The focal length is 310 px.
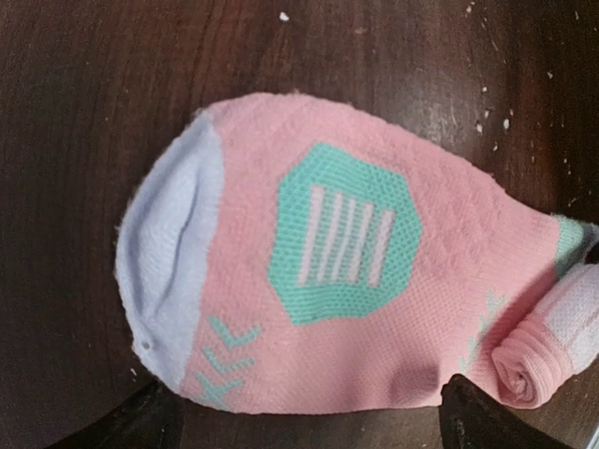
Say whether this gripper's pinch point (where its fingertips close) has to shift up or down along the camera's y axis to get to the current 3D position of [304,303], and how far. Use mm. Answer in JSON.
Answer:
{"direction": "up", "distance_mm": 35}

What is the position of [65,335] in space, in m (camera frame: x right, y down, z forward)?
(-0.087, 0.037, 0.087)

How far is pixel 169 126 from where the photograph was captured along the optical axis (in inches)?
3.35

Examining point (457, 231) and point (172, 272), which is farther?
point (457, 231)

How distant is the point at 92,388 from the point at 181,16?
0.446 feet

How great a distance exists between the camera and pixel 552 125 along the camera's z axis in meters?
0.105

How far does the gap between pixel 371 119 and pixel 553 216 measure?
0.092 m

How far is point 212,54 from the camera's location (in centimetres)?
8.4

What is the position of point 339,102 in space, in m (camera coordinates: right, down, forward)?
(0.010, -0.041, 0.092)

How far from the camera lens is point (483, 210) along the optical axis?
3.59 inches

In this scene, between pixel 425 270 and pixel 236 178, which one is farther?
pixel 425 270

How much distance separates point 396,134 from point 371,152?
0.014 metres

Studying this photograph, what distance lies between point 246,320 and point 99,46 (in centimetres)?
10.1

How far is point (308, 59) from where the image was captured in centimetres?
8.9

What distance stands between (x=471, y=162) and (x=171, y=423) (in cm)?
13.8

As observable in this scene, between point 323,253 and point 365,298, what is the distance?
0.068 ft

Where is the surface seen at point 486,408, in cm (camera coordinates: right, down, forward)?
(4.8, 4.7, 6.7)

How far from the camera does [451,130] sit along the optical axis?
0.098m

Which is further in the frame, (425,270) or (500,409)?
(425,270)

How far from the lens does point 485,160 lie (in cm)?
10.2

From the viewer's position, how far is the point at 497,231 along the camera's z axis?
0.093 metres

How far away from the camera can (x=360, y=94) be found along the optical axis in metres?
0.092

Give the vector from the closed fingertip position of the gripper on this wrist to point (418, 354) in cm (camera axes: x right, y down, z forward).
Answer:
(3.6, -1.3, 0.3)

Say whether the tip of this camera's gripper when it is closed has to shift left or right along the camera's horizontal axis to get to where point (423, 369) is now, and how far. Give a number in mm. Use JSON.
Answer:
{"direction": "right", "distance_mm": 39}

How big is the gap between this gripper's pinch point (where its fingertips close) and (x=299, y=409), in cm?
0.6
